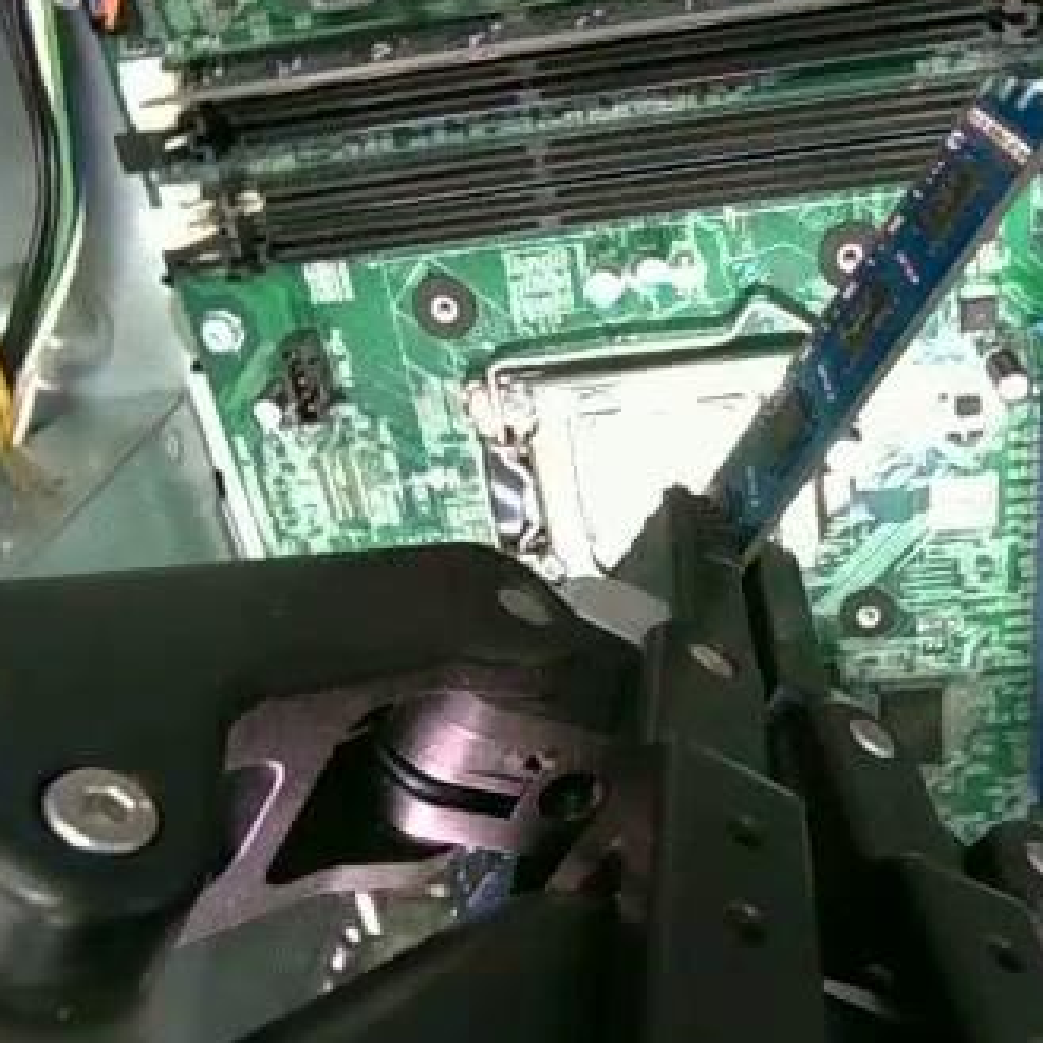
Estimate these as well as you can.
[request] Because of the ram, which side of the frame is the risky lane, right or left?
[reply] Right
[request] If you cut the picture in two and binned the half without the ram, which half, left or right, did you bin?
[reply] Left
